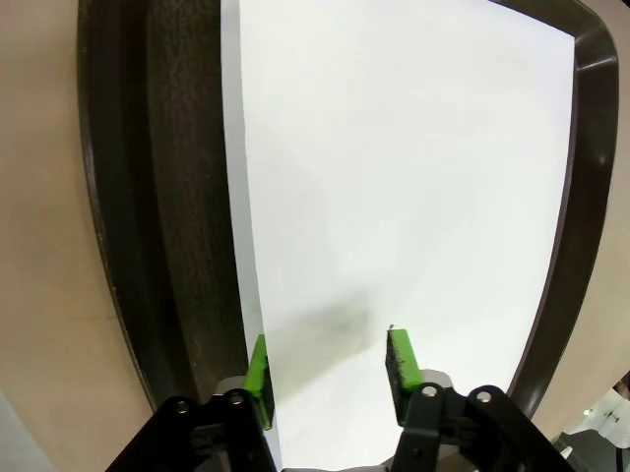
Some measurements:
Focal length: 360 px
- What depth would a depth sensor at the camera report for the spot at pixel (232, 18)? No need to be exact. Write numbers in words.
- one hundred ten millimetres
- How far away from the viewer does the spot at pixel (35, 418) sit? No need to be exact. Write numbers in words.
- one hundred thirty-nine millimetres
- Of the two, the spot at pixel (137, 281) and the spot at pixel (438, 273), which one is farther back?
- the spot at pixel (438, 273)
- does the spot at pixel (427, 198) sit closer to the lens than the spot at pixel (348, 81) does
True or false?
- false
